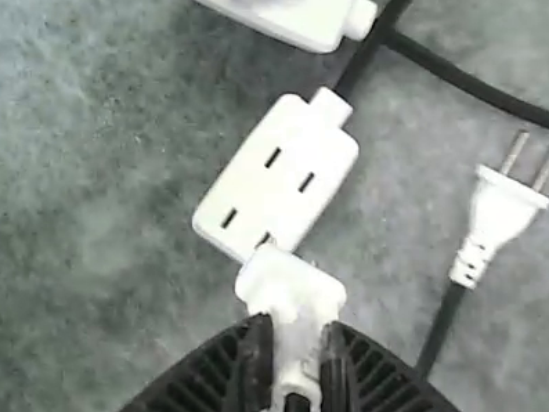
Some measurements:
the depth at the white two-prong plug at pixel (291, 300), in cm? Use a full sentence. The white two-prong plug at pixel (291, 300) has a depth from the camera of 14.4 cm.
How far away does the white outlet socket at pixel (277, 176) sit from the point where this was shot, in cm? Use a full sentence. The white outlet socket at pixel (277, 176) is at a depth of 18.2 cm.
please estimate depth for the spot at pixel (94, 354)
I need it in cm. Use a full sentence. The z-distance from the camera to the spot at pixel (94, 354) is 21.0 cm.
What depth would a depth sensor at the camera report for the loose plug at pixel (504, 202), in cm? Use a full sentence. The distance between the camera and the loose plug at pixel (504, 202) comes out to 19.5 cm.
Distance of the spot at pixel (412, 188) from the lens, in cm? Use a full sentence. The spot at pixel (412, 188) appears at a camera distance of 20.2 cm.
